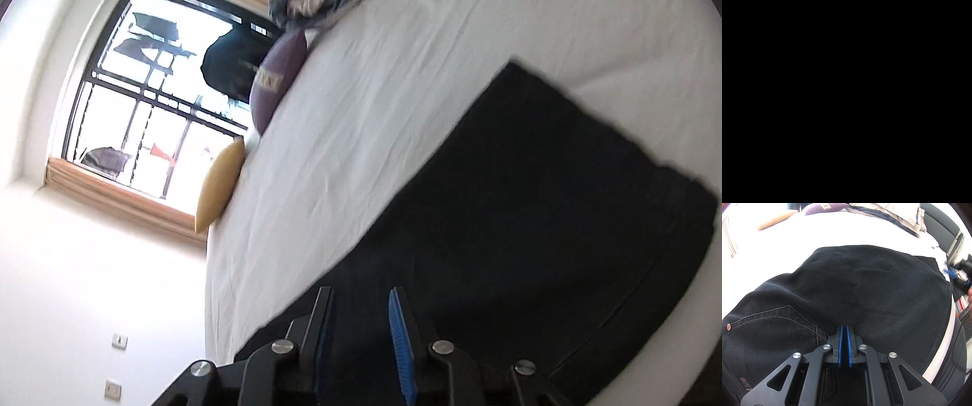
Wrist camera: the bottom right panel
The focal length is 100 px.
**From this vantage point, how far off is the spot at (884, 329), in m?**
0.14

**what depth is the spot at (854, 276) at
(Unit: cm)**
16

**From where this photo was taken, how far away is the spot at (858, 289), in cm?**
15

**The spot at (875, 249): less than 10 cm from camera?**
no

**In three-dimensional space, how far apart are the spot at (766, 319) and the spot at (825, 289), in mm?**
101

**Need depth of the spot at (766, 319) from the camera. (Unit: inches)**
4

